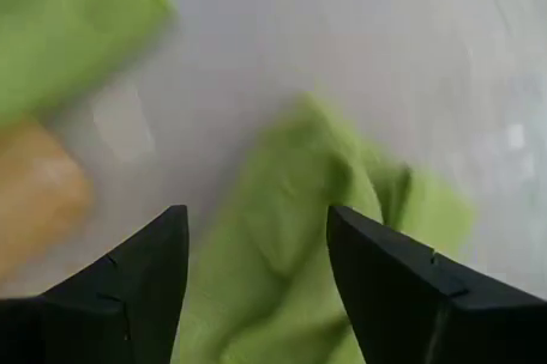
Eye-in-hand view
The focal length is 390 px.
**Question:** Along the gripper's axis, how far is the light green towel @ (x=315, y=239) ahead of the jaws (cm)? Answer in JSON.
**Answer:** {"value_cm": 3.2}

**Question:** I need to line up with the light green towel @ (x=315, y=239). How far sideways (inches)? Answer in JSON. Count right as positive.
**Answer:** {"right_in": 1.0}

